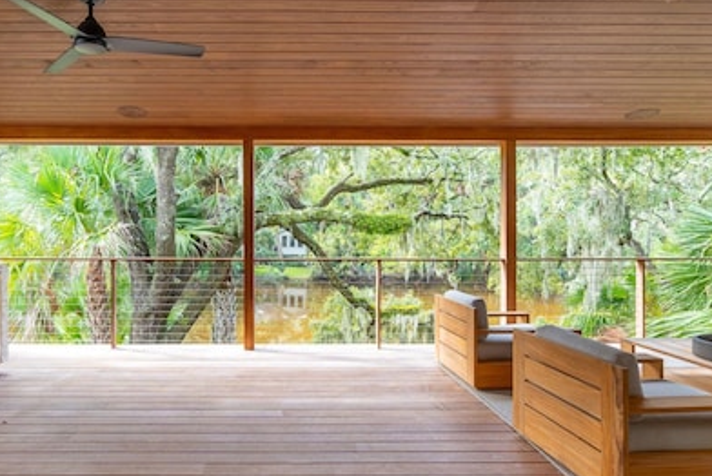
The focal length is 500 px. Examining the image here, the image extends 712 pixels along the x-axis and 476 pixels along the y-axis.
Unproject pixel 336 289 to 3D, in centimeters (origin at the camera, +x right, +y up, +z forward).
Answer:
(-33, -75, 742)

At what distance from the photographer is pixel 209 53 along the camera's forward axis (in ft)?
11.7

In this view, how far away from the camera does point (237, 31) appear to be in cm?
334

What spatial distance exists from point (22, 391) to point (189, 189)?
3884 mm

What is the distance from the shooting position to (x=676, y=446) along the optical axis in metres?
2.36

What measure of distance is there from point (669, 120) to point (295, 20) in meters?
3.97

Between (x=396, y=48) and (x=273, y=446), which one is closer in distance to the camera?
(x=273, y=446)

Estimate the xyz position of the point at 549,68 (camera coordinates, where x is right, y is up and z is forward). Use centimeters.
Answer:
(144, 131, 412)

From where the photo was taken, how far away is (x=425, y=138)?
5138 mm

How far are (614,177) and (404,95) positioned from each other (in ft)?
16.1

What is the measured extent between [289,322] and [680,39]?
4.95 metres

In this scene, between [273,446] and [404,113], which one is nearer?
[273,446]

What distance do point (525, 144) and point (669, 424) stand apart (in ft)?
11.6

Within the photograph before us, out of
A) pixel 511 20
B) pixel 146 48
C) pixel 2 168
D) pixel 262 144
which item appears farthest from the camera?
pixel 2 168

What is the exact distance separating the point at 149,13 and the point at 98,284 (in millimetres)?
3941

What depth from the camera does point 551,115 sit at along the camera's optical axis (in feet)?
16.6

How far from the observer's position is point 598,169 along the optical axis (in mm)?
7960

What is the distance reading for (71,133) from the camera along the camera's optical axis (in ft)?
15.2

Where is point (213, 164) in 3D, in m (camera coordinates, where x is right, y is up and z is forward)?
(-2.05, 1.05, 6.91)

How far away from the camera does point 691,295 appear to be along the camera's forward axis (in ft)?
19.7

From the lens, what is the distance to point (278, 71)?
153 inches

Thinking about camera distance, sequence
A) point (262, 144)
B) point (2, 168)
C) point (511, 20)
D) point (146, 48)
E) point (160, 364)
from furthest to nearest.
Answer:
1. point (2, 168)
2. point (262, 144)
3. point (160, 364)
4. point (511, 20)
5. point (146, 48)

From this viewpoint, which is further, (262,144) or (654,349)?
(262,144)
